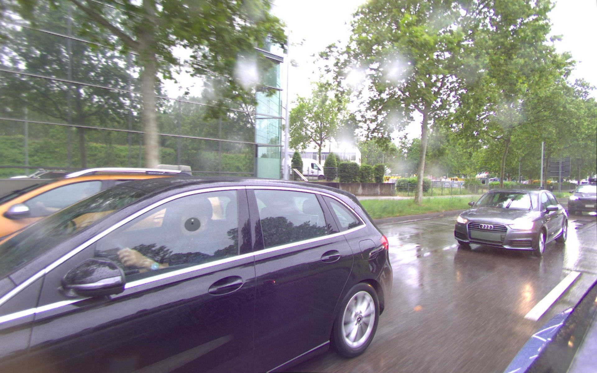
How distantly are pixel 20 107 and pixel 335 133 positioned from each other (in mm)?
34308

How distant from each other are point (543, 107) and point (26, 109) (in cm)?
3543

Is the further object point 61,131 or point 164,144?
point 164,144

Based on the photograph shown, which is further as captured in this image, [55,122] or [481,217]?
[55,122]

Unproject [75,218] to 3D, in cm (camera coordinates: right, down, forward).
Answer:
(-182, 29, 256)

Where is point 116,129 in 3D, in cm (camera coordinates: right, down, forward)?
(-904, -261, 1563)

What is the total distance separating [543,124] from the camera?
27.3 metres

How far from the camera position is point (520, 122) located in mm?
24312

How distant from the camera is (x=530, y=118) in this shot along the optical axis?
79.7 feet

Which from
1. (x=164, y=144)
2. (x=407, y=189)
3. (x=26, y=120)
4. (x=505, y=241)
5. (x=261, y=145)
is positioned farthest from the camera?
(x=407, y=189)

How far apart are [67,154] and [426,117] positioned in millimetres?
18135

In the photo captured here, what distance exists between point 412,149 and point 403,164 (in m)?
2.81

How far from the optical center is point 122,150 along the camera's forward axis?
1588 cm

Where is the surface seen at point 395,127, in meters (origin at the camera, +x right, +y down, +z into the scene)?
(7.01, -3.74, 21.55)

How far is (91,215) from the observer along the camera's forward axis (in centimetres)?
260

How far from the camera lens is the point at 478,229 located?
6869mm

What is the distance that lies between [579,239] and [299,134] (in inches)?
1401

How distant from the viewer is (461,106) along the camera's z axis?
2025 centimetres

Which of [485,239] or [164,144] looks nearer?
[485,239]

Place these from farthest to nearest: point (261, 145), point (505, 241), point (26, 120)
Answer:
point (261, 145), point (26, 120), point (505, 241)

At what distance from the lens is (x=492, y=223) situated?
6650mm

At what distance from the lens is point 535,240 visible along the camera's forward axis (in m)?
6.41

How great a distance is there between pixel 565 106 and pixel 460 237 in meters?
22.4
